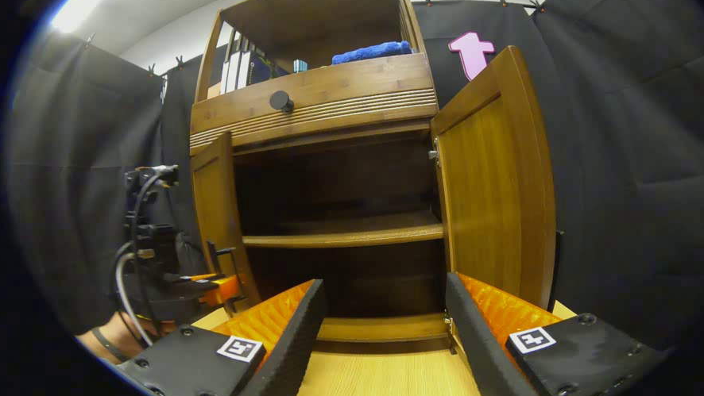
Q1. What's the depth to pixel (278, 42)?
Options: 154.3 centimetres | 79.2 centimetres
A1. 79.2 centimetres

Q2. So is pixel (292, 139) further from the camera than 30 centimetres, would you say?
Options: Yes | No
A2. Yes

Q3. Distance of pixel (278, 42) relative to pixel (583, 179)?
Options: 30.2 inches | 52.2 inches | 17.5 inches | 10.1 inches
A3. 52.2 inches

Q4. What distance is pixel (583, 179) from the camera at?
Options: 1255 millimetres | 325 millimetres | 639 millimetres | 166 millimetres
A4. 639 millimetres

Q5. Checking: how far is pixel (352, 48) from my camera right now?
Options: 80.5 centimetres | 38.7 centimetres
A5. 80.5 centimetres

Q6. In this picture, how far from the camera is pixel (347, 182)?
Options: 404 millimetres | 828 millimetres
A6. 828 millimetres

